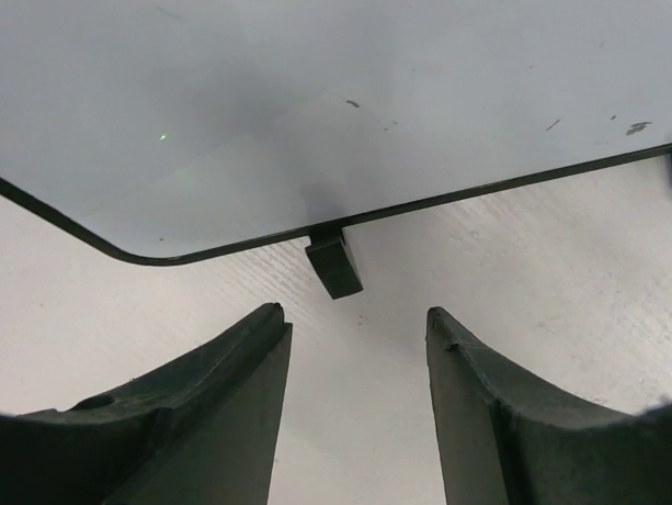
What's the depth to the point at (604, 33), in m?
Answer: The camera is 0.107 m from the point at (604, 33).
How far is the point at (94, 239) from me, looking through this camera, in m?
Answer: I'd estimate 0.164 m.
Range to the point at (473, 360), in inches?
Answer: Around 3.7 in.
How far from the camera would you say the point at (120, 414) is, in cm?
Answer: 6.5 cm or so.
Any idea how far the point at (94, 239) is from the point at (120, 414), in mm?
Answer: Estimated: 115 mm.
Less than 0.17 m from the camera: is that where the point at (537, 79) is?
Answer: yes
